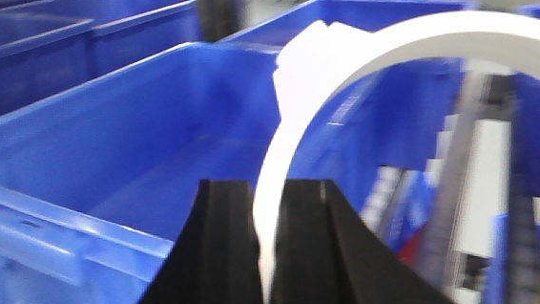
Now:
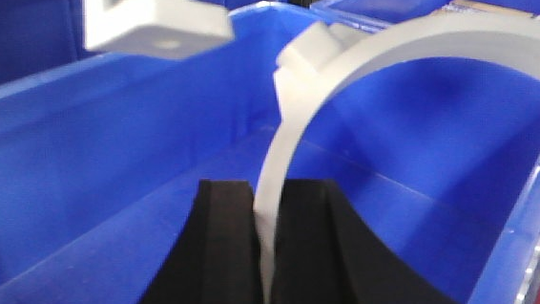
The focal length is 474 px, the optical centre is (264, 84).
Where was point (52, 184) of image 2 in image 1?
[54, 180]
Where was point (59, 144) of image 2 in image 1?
[57, 151]
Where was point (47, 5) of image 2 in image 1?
[15, 68]
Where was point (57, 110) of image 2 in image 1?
[54, 126]
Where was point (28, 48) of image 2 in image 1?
[2, 104]
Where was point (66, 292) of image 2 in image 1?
hidden
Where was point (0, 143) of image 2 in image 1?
[21, 150]
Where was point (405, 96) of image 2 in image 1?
hidden
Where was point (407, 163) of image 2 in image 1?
hidden
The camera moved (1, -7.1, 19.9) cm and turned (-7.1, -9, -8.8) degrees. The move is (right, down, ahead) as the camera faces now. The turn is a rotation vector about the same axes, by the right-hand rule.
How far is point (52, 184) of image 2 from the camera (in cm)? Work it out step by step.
In image 1: (54, 180)
Lens distortion: small
With the camera's turn undone = (54, 180) rotated by (7.1, 9, 8.8) degrees = (133, 91)
Disparity in y = 91 − 184 = -93 px
Pixels from centre = 91 − 84 = 7 px
Depth = (focal length × move down − pixels from centre × move ahead) ÷ disparity = (474 × (-7.1) − 7 × 19.9) ÷ (-93) = (-3365.4 − 139.3) ÷ (-93) = -3504.7 ÷ (-93) = 37.7 cm
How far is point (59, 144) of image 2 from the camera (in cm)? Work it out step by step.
In image 1: (57, 151)
Lens distortion: small
With the camera's turn undone = (57, 151) rotated by (7.1, 9, 8.8) degrees = (138, 65)
Disparity in x = 138 − 59 = 79 px
Pixels from centre = 138 − 264 = -126 px
Depth = (focal length × move right − pixels from centre × move ahead) ÷ disparity = (474 × 1 − (-126) × 19.9) ÷ 79 = (474 − (-2507.4)) ÷ 79 = 2981.4 ÷ 79 = 37.7 cm
